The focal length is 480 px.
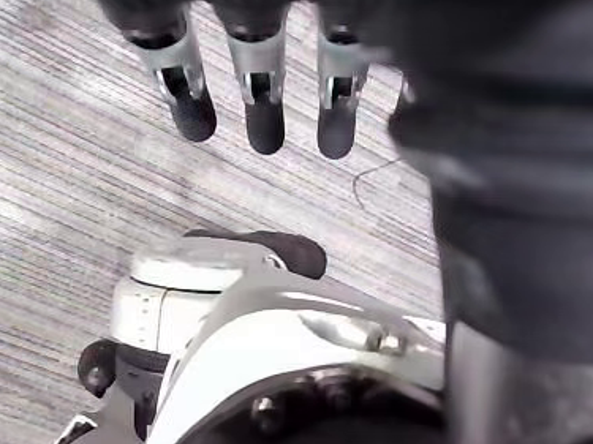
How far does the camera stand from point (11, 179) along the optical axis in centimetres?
54.6

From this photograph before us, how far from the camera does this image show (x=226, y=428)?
4.52 inches

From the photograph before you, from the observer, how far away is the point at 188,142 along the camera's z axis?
569mm

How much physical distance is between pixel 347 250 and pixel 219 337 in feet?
1.380

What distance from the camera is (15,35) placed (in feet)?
1.782

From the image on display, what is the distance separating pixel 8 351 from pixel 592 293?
2.051 feet

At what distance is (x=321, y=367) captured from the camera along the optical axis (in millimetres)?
130

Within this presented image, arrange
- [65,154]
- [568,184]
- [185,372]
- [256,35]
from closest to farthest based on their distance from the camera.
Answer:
[568,184] < [256,35] < [185,372] < [65,154]

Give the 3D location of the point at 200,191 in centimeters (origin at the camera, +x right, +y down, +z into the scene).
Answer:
(-11.3, -3.5, 57.3)

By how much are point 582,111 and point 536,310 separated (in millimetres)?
27

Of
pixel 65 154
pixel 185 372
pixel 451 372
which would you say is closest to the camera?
pixel 451 372

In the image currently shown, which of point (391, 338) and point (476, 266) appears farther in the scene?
point (391, 338)

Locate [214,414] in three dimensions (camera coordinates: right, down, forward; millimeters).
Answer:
(-22, 53, 128)

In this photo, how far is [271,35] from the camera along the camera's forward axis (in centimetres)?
13.8

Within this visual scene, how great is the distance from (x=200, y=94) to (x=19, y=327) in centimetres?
50.5

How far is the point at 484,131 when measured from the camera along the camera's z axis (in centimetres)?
5.8

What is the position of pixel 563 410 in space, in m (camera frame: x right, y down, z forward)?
(0.041, 0.029, 0.069)

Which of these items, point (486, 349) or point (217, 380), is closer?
point (486, 349)

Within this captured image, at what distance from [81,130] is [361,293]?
378mm

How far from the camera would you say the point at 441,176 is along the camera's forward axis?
6.3 cm

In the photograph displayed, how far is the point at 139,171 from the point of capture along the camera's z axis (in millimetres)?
563

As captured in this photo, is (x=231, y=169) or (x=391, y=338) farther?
(x=231, y=169)

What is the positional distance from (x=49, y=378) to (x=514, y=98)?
2.034 feet
